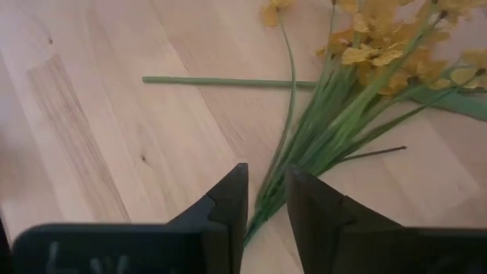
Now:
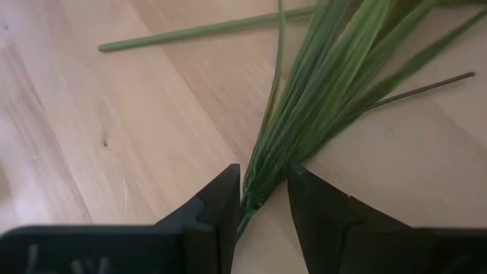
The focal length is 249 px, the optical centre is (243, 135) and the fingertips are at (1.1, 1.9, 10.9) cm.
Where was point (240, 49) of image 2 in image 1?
[258, 101]
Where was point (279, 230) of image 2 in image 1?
[281, 243]
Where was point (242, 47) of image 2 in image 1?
[260, 100]
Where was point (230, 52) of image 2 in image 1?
[252, 102]
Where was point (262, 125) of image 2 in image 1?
[272, 162]
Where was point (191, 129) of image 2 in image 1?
[217, 157]
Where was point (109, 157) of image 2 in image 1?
[146, 169]
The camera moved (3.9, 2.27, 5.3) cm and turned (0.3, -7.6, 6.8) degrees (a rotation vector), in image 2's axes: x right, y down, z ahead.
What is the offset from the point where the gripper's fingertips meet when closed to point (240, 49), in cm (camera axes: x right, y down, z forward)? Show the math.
Match in image 1: (258, 101)
Lens distortion: small
Corrected for the turn = (258, 101) rotated by (-0.3, 7.6, -6.8) degrees = (287, 98)
Disparity in y = 98 - 49 = 49 px
Pixels from centre = 98 - 135 = -37 px
Depth = (focal length * move down - pixels from centre * move ahead) / disparity = (249 * 2.27 - (-37) * 5.3) / 49 = (565.23 - (-196.1)) / 49 = 761.33 / 49 = 15.5 cm
Right of the camera = (x - centre x) * depth / focal length = (240 - 243) * 15.5 / 249 = -0.2 cm
Down from the camera = (y - centre y) * depth / focal length = (49 - 135) * 15.5 / 249 = -5.4 cm
From the fingertips = (right, down, depth) - fingertips = (-0.2, -5.4, 15.5) - (1.1, 1.9, 10.9) = (-1.3, -7.3, 4.6) cm
Would closing now pinch that exact spot? no
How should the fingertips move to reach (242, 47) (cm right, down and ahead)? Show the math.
Match in image 1: (260, 100)
Lens distortion: small
Corrected for the turn = (260, 100) rotated by (-0.3, 7.6, -6.8) degrees = (289, 97)
Disparity in y = 97 - 47 = 50 px
Pixels from centre = 97 - 135 = -38 px
Depth = (focal length * move down - pixels from centre * move ahead) / disparity = (249 * 2.27 - (-38) * 5.3) / 50 = (565.23 - (-201.4)) / 50 = 766.63 / 50 = 15.3 cm
Right of the camera = (x - centre x) * depth / focal length = (242 - 243) * 15.3 / 249 = -0.1 cm
Down from the camera = (y - centre y) * depth / focal length = (47 - 135) * 15.3 / 249 = -5.4 cm
From the fingertips = (right, down, depth) - fingertips = (-0.1, -5.4, 15.3) - (1.1, 1.9, 10.9) = (-1.2, -7.3, 4.4) cm
Would closing now pinch that exact spot? no
